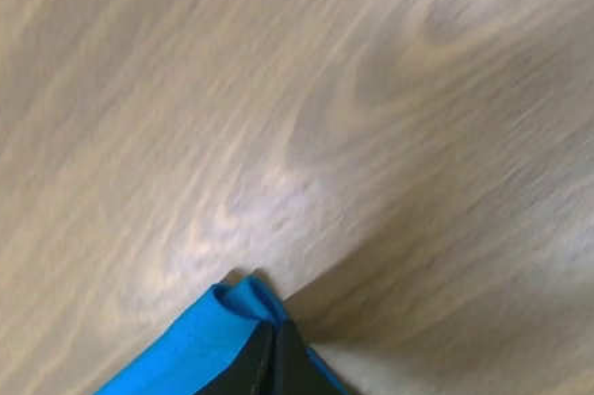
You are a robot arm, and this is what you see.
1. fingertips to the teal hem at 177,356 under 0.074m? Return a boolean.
true
